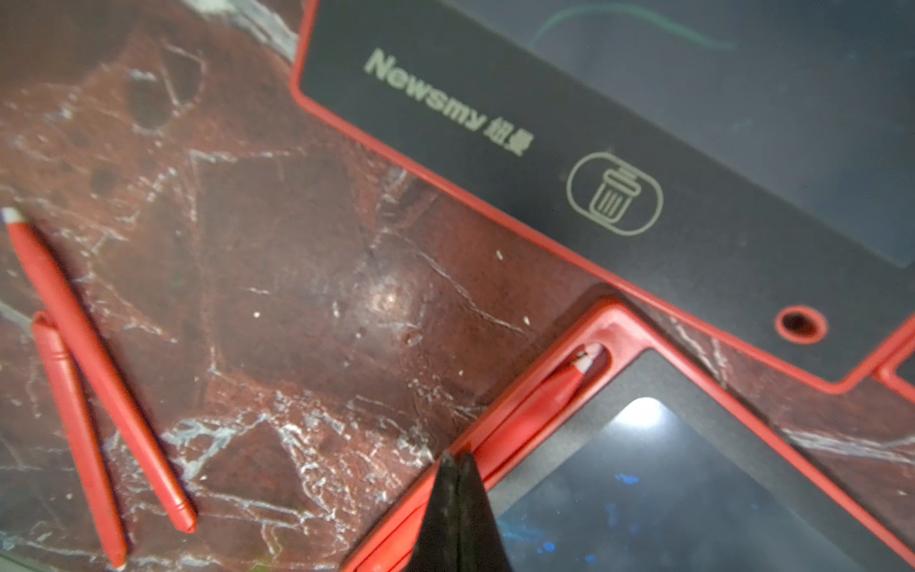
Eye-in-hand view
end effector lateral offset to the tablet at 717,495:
right: 74 millimetres
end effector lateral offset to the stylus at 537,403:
right: 22 millimetres
